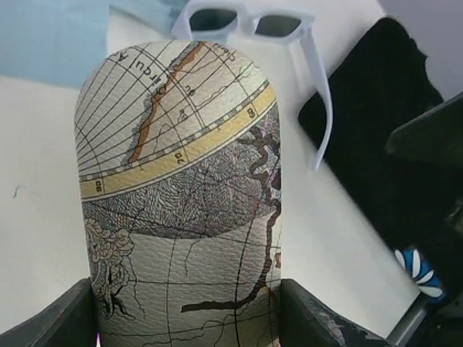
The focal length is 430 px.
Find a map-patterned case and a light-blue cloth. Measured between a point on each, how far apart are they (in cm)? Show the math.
Map-patterned case: at (178, 117), depth ~ 11.2 cm
Light-blue cloth: at (32, 24), depth ~ 32.9 cm
Difference in the image plane ~ 17.8 cm
Depth difference = 32.9 - 11.2 = 21.7 cm
Distance = sqrt(difference in the image plane**2 + depth difference**2) = sqrt(17.8**2 + 21.7**2) = 28.1 cm
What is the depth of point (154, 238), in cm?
11.9
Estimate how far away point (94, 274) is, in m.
0.128
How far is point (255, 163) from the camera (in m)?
0.119
